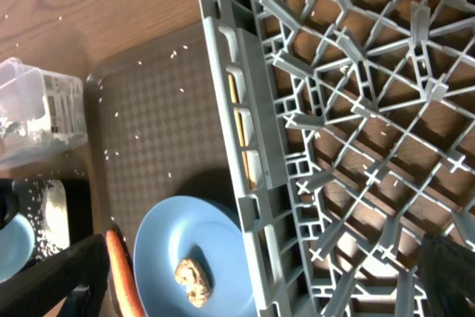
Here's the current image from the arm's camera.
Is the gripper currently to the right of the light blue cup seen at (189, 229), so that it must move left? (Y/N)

Y.

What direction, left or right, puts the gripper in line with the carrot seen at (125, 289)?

Left.

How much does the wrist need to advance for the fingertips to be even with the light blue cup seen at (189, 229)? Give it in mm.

About 244 millimetres.

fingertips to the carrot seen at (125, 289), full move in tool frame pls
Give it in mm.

208 millimetres to the left, then 299 millimetres down, then 240 millimetres forward.

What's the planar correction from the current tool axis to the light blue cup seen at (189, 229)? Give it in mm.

102 millimetres to the left, then 190 millimetres down.

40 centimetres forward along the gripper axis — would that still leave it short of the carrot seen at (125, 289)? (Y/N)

N.

